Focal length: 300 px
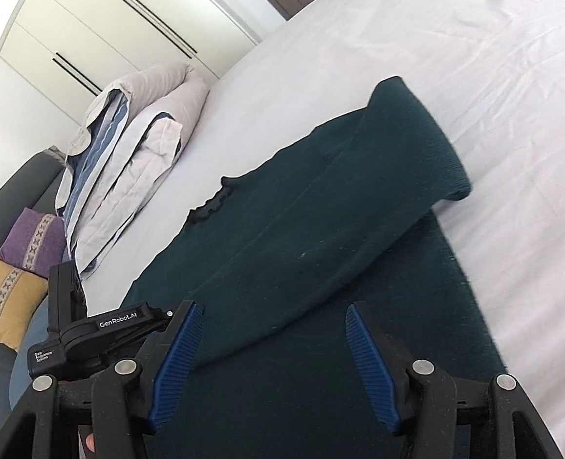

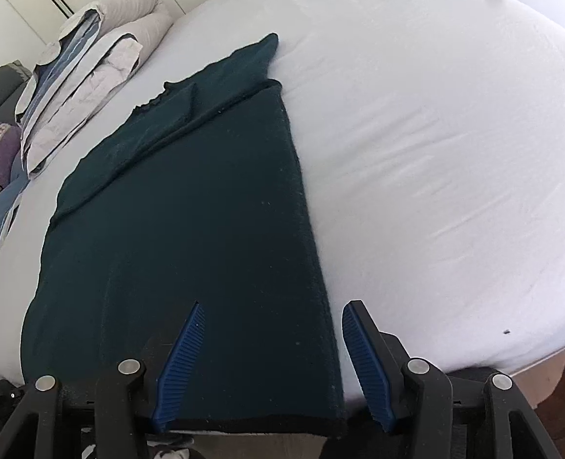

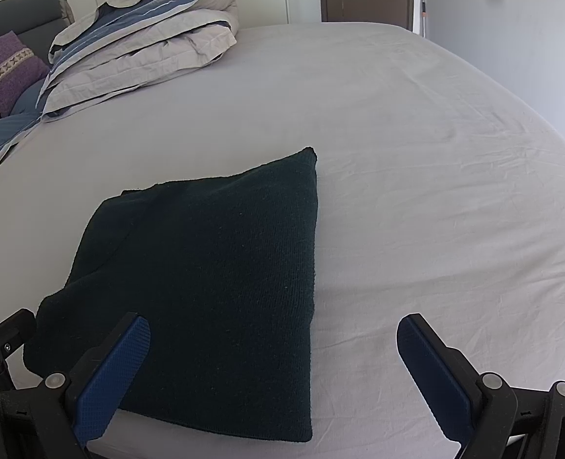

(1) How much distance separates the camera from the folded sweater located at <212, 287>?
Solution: 24.8 centimeters
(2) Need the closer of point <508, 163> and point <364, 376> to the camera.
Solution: point <364, 376>
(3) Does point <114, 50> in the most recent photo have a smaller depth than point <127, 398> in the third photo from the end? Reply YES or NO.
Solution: NO
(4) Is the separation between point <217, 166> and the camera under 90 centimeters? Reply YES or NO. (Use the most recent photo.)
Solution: YES
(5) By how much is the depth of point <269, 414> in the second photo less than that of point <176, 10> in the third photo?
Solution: 55.6 centimeters
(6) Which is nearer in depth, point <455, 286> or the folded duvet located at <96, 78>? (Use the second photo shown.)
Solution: point <455, 286>
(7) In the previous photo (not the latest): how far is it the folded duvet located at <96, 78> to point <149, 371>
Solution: 102.3 centimeters
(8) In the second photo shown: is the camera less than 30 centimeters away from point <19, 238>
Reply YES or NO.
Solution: NO
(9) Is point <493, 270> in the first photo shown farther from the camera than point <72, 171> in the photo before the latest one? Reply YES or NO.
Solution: NO
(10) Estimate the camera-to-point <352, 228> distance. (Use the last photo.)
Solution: 34.3 centimeters
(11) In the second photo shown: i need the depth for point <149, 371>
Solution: 7.2 centimeters
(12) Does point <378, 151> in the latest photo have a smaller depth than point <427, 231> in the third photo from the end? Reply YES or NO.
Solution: NO
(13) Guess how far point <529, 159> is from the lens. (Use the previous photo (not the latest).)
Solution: 15.9 centimeters
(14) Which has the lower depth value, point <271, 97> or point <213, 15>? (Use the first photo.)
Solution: point <271, 97>
